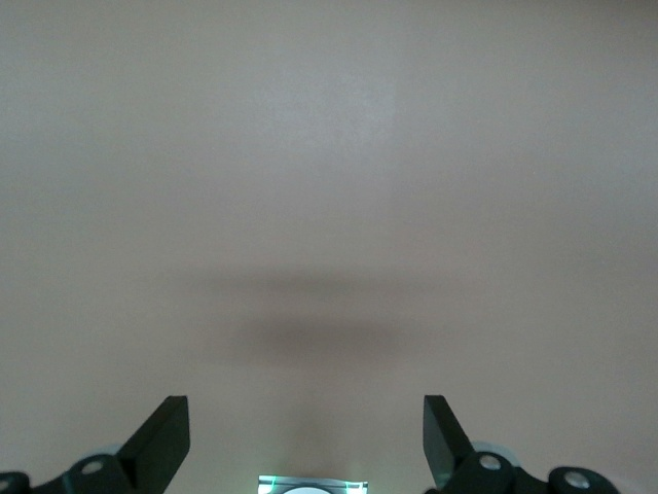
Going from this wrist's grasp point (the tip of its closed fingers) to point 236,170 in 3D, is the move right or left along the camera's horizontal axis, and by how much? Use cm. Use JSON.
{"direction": "left", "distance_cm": 13.4}

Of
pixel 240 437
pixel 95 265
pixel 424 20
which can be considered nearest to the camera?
pixel 424 20

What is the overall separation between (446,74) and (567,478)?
58.8 centimetres

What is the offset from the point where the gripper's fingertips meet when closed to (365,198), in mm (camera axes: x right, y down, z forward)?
(61, -144, 448)

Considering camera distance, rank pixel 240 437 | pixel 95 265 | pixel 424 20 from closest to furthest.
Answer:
pixel 424 20 → pixel 95 265 → pixel 240 437

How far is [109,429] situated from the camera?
68.3cm

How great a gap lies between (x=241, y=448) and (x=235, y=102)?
1.875 ft

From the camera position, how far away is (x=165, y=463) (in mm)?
129

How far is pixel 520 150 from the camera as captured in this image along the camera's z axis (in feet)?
1.97

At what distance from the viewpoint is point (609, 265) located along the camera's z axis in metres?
0.63

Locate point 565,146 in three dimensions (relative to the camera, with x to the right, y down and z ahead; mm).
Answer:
(354, -159, 598)

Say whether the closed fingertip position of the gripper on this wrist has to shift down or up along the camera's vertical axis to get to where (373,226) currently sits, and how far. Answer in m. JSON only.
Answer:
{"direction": "up", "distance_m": 0.100}

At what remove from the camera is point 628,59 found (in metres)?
0.58

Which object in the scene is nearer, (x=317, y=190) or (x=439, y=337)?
(x=317, y=190)

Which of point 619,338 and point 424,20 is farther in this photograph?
point 619,338

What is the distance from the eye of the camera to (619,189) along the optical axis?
0.61 m

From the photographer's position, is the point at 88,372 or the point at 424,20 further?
the point at 88,372

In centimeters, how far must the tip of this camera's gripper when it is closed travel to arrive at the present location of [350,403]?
54.7

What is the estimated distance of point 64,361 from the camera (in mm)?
661

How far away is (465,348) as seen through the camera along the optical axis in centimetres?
65.5

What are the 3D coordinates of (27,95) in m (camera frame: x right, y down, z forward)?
(-0.452, -0.232, 0.586)

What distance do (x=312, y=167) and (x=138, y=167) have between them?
26.5 cm

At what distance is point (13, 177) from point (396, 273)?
0.61 m

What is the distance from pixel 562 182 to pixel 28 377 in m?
0.92

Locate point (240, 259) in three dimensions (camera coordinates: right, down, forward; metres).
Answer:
(-0.145, 0.013, 0.630)

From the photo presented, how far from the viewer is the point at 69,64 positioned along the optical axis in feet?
1.90

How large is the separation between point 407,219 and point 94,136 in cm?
49.3
